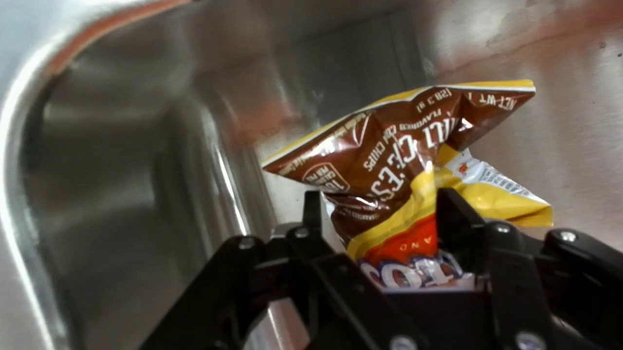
From the look of it, the point at 335,261 is 10 cm from the camera.
From the look of it, the point at 256,271 is 11 cm from the camera.
From the look of it, the point at 607,82 is 19 cm from the camera.
From the look of it, the point at 380,232 is 16 cm from the camera.
From the look of it, the point at 59,144 is 11 cm from the camera.
